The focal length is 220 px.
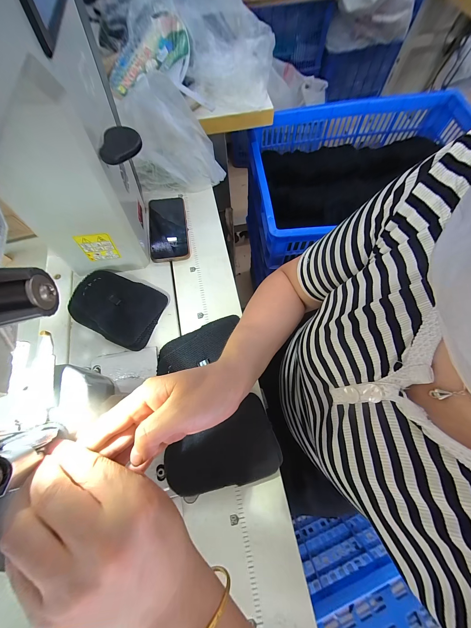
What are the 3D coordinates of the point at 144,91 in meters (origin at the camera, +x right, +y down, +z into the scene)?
(-0.149, -0.361, 0.363)

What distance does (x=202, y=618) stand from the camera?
0.145 metres

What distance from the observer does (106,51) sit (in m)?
0.617

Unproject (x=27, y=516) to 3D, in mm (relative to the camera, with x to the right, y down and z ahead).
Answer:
(-117, 113, 125)

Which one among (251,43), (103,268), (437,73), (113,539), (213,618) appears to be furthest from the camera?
(437,73)

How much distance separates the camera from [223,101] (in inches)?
20.87

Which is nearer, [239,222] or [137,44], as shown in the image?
[137,44]

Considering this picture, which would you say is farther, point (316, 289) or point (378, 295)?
point (316, 289)

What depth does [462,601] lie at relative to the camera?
14.0 cm

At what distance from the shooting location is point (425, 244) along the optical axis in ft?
0.550

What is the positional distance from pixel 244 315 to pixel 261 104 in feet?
1.958

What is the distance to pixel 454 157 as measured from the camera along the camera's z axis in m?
0.158

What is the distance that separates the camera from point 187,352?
1.206ft

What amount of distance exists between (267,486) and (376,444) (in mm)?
192

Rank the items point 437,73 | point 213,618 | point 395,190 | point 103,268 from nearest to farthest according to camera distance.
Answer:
point 213,618 → point 395,190 → point 103,268 → point 437,73

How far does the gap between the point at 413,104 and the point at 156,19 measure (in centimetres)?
75.7

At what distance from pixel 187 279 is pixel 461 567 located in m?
0.444

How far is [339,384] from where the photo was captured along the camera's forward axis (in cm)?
22.1

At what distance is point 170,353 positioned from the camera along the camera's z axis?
36.5cm

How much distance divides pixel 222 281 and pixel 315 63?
6.357 feet

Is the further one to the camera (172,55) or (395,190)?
(172,55)

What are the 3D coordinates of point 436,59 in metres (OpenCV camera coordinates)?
(1.062, -1.344, 1.180)

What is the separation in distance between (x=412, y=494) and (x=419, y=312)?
131 millimetres
